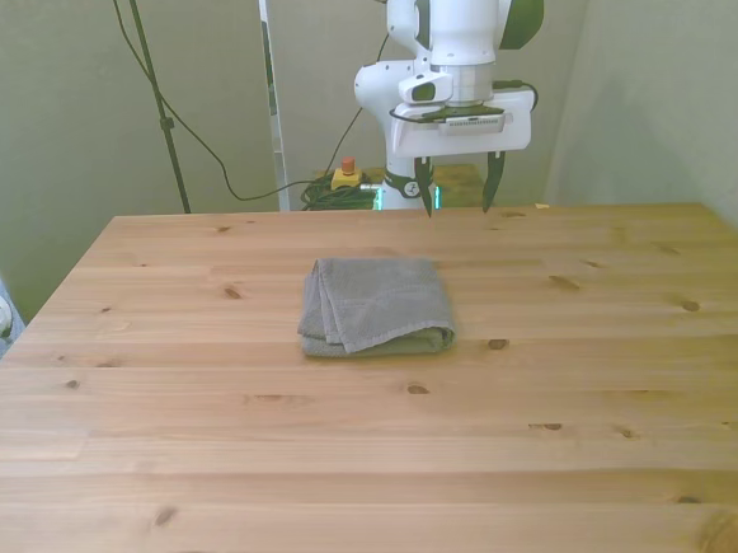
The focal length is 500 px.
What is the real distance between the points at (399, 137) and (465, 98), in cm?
10.2
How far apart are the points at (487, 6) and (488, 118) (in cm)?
14.6
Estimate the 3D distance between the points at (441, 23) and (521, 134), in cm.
19.3
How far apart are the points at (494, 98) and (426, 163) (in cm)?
12.7
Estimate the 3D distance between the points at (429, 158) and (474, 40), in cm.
16.8
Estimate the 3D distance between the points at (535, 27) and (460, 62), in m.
0.156
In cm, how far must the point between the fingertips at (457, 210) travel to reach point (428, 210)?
4.9
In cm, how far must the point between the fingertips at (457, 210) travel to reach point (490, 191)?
5.7
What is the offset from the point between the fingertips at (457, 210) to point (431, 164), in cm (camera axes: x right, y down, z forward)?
-5.0, -6.4, -4.5
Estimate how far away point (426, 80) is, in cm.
67.7
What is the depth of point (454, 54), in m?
0.642
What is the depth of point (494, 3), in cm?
61.8
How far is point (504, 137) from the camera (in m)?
0.710
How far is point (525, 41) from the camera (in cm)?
71.7
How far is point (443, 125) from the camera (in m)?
0.703
